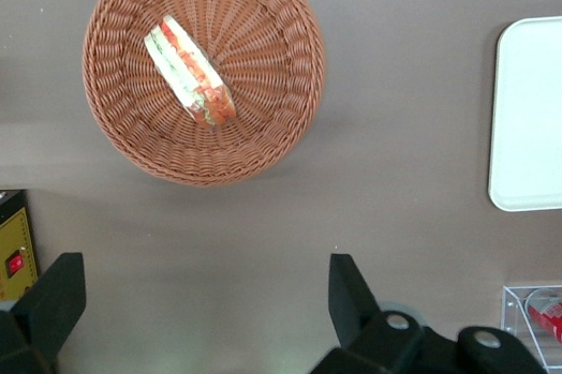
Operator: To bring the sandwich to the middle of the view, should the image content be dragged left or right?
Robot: right
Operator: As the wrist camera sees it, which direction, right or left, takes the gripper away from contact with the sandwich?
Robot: right
